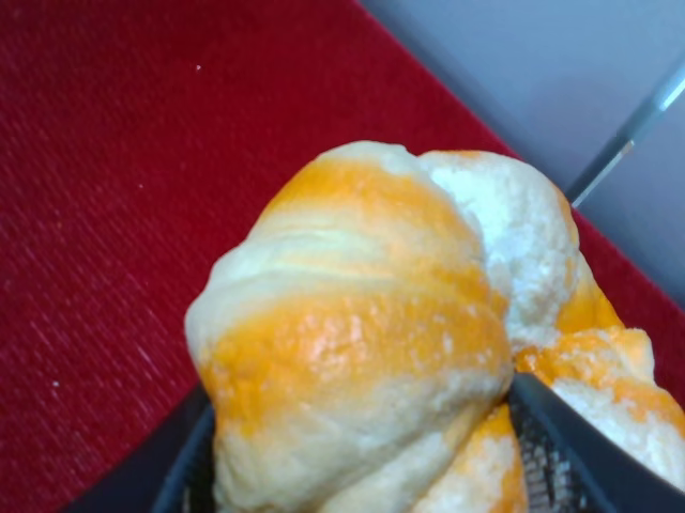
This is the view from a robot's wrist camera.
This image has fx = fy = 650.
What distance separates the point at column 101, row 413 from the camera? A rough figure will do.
132 mm.
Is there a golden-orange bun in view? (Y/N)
Y.
